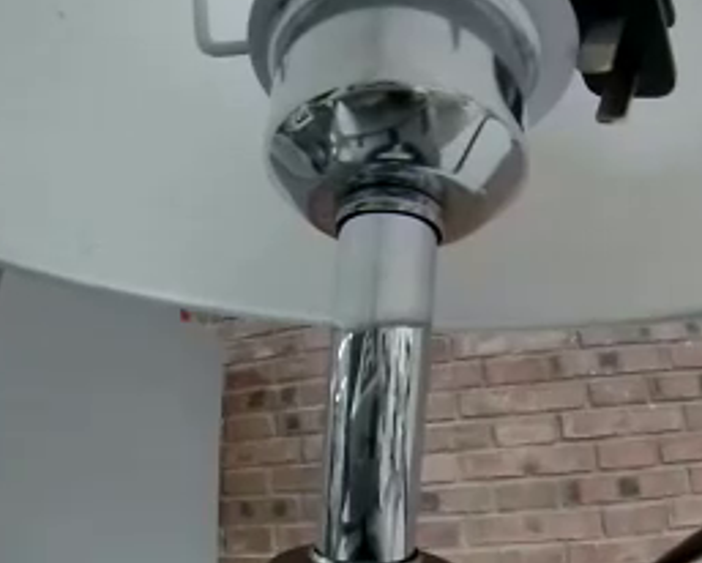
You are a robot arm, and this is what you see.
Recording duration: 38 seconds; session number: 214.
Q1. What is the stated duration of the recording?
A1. The stated duration of the recording is 38 seconds.

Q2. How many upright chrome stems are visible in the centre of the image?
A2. One

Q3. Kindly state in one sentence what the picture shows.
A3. The picture shows a close view of a polished metal stem and fitting in front of a pale curved surface, with brickwork in the background.

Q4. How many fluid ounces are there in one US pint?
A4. 16 fluid ounces

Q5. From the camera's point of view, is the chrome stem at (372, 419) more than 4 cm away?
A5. yes

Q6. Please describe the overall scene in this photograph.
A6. A shiny chrome stem rises through the middle of the view to a rounded, reflective metal fitting, with a large pale curved surface behind its upper part. Below the edge of that surface, a brick-patterned wall is visible on the right and a plain grey surface on the left. A dark object can be seen near the top right corner.

